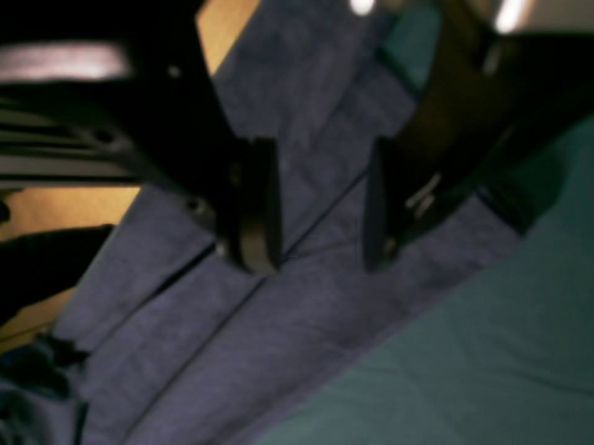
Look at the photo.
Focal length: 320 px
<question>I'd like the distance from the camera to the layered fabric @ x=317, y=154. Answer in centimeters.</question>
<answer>Approx. 23.8 centimeters.</answer>
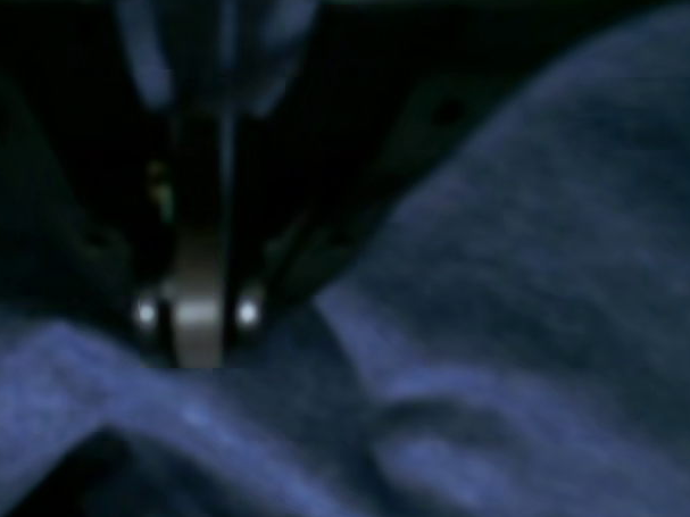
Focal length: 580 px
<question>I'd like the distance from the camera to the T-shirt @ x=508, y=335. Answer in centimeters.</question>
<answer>Approx. 15.5 centimeters.</answer>
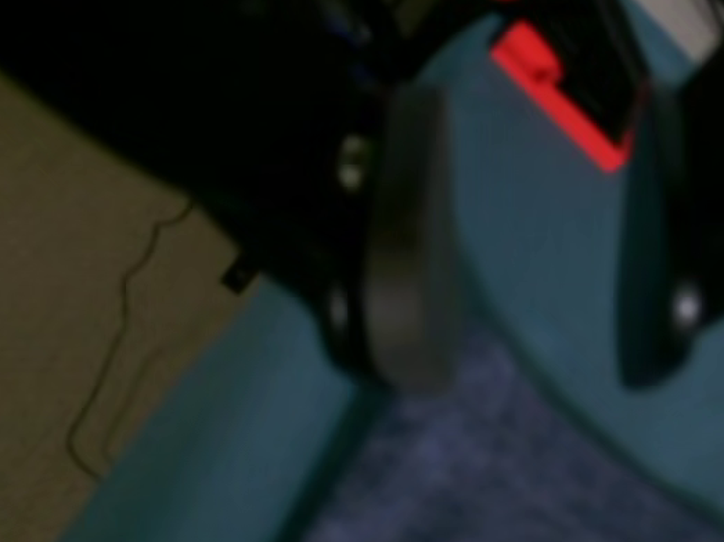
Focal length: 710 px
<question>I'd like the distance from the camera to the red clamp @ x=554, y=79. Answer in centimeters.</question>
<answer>Approx. 23.7 centimeters.</answer>
